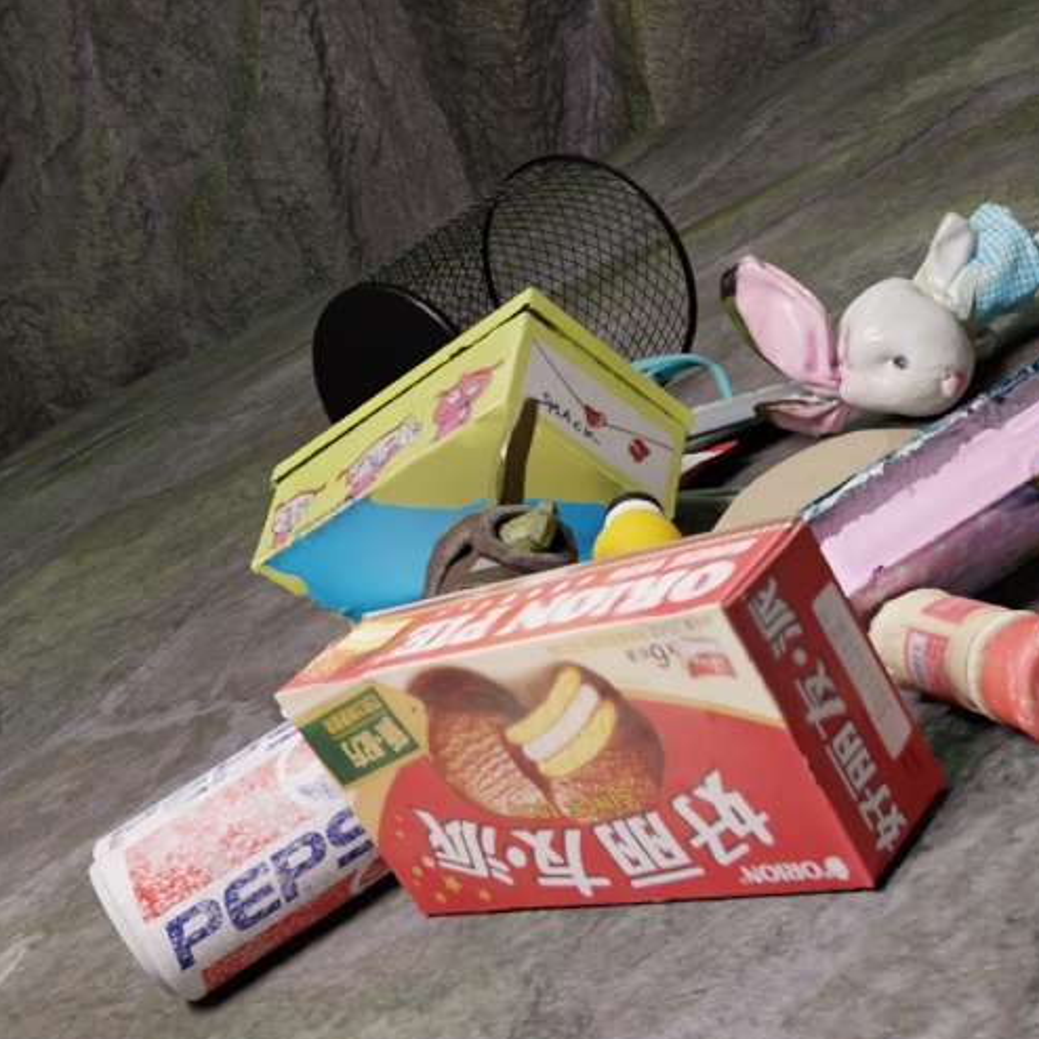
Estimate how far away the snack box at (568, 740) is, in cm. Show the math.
Opposite edges: (352, 812), (897, 685)
Physical span ≈ 20.2 cm
Apparent span = sqrt((897 - 352)^2 + (812 - 685)^2) = 560 px
Focal length ≈ 1930 px
Distance = focal length * physical span / apparent span = 1930 * 20.2 / 560 = 69.6 cm
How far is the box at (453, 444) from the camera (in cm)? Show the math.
Opposite edges: (302, 597), (634, 365)
Physical span ≈ 21.3 cm
Apparent span = sqrt((634 - 302)^2 + (597 - 365)^2) = 405 px
Distance = focal length * physical span / apparent span = 1930 * 21.3 / 405 = 101.5 cm
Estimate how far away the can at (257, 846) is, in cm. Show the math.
Opposite edges: (118, 934), (339, 787)
Physical span ≈ 11.2 cm
Apparent span = sqrt((339 - 118)^2 + (934 - 787)^2) = 265 px
Distance = focal length * physical span / apparent span = 1930 * 11.2 / 265 = 81.6 cm
